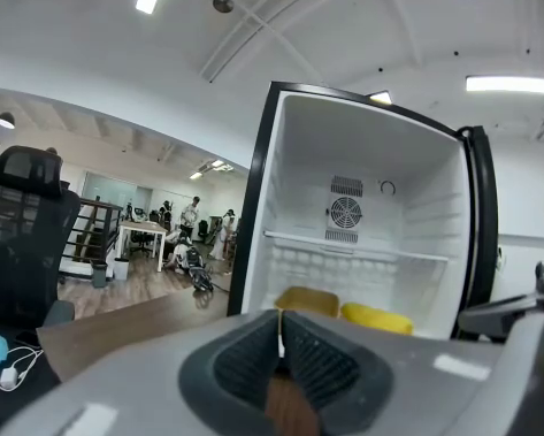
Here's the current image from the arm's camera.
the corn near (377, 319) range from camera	254 mm
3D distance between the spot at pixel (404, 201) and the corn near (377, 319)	344 mm
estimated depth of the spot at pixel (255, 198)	249 mm
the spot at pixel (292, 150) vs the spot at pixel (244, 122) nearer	The spot at pixel (292, 150)
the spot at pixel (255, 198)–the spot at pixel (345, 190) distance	306 mm
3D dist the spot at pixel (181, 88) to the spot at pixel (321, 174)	3164 mm
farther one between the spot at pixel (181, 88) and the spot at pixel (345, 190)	The spot at pixel (181, 88)
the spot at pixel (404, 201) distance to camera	425 mm
